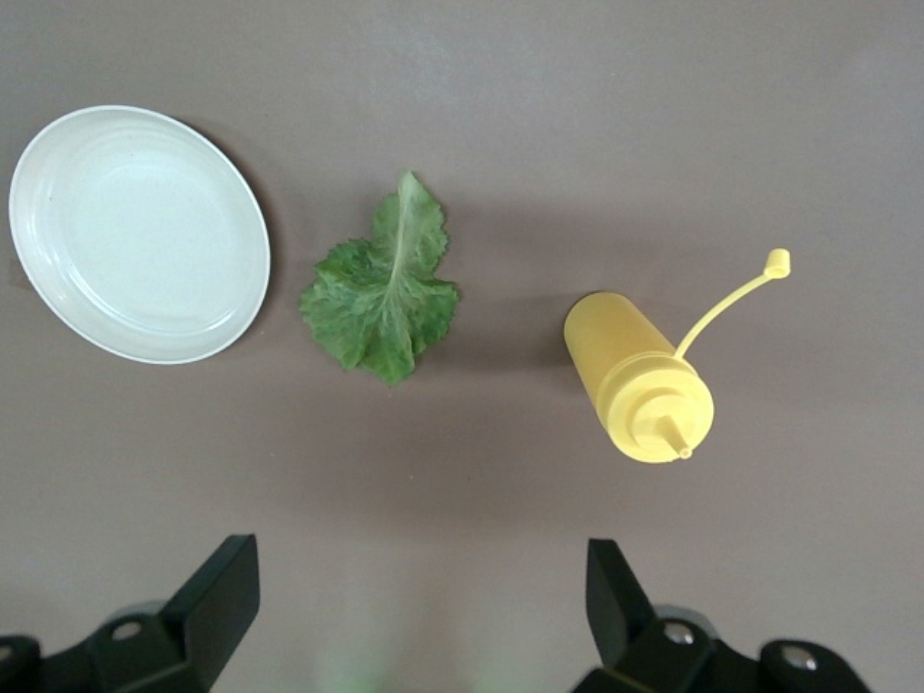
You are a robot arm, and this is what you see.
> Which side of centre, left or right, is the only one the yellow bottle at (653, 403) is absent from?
left
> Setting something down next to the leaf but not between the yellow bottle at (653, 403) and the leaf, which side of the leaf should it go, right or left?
left
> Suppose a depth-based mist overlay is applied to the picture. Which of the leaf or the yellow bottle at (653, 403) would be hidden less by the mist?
the yellow bottle
